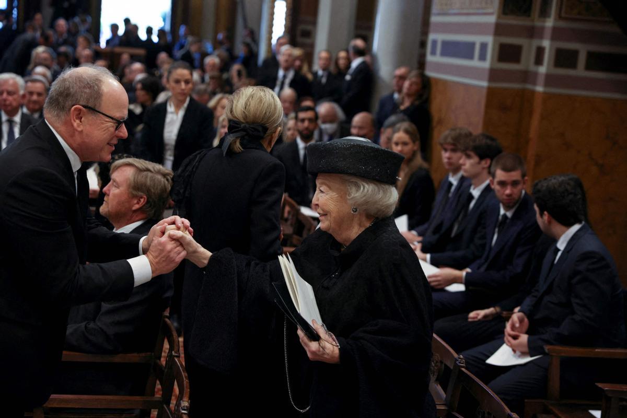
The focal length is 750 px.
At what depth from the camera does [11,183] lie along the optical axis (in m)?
2.13

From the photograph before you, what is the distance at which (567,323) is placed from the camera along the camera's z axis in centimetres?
362

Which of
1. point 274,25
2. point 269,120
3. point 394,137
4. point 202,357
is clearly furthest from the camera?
point 274,25

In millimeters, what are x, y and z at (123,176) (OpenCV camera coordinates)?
(-870, -150, 3420)

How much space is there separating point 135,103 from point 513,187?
14.3ft

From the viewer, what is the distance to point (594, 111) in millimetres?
5926

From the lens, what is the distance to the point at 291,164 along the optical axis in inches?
249

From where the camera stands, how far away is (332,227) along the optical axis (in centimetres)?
250

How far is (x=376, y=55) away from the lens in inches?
367

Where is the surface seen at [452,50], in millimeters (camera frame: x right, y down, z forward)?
(1308, -1495, 7039)

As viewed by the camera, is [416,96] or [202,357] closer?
[202,357]

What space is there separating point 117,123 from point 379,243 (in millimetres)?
919

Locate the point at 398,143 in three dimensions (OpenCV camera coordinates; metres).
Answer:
(0.67, -0.52, 5.87)

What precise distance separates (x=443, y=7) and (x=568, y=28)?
67.0 inches

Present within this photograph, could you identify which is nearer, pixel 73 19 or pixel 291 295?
pixel 291 295

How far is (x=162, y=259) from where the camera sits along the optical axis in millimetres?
2559

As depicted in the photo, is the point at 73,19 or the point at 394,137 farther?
the point at 73,19

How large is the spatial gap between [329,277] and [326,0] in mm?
9429

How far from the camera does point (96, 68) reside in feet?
7.92

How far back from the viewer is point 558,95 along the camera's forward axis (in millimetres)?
5953

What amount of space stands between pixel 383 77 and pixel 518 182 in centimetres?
494

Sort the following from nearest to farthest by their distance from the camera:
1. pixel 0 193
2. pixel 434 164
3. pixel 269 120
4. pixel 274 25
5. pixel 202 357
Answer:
pixel 0 193 → pixel 202 357 → pixel 269 120 → pixel 434 164 → pixel 274 25

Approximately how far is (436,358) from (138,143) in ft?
12.6
